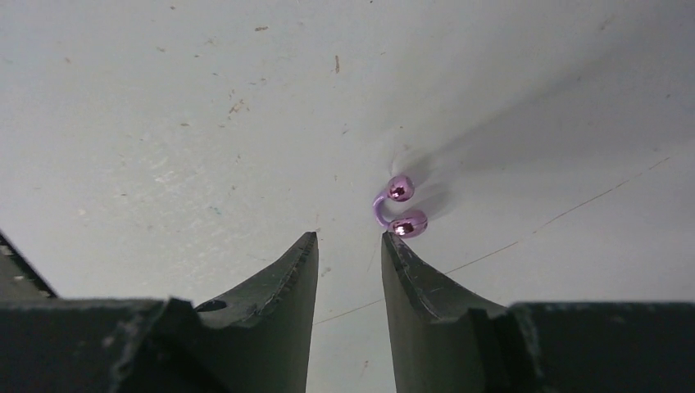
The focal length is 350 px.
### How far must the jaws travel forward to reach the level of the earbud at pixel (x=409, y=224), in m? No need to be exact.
0.02 metres ahead.

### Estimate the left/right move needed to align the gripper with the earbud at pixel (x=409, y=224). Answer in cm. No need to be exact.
From here, 3 centimetres right.

